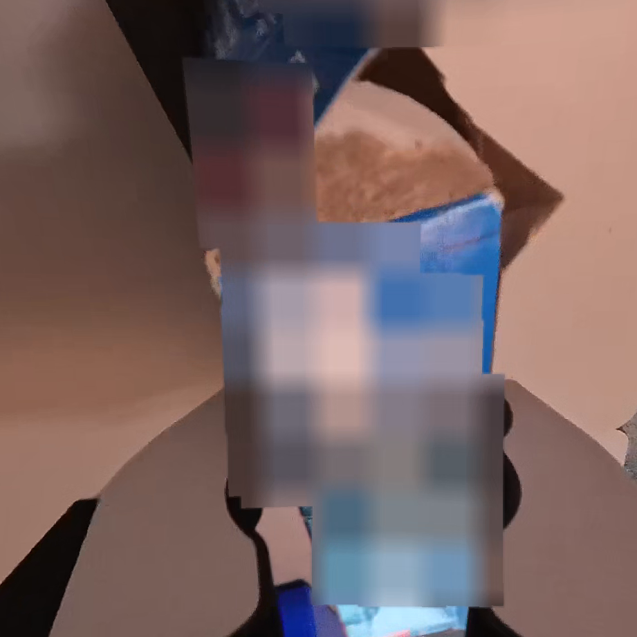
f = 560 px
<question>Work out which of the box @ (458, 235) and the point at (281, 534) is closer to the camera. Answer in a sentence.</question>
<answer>Measured from the camera, the closer of the box @ (458, 235) and the point at (281, 534) is the box @ (458, 235).</answer>
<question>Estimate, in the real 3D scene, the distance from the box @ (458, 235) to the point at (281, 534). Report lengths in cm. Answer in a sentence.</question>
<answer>The Euclidean distance from the box @ (458, 235) to the point at (281, 534) measures 35.1 centimetres.</answer>
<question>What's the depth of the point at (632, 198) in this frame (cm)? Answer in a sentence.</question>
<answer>Relative to the camera, the point at (632, 198) sits at a depth of 24.5 centimetres.</answer>
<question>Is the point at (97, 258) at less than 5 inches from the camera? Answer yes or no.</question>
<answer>no</answer>
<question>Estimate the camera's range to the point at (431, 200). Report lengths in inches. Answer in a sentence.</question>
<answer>The point at (431, 200) lies at roughly 5.8 inches from the camera.</answer>
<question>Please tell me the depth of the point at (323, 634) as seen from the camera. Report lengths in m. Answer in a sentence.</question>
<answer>The camera sees the point at (323, 634) at a depth of 0.412 metres.</answer>
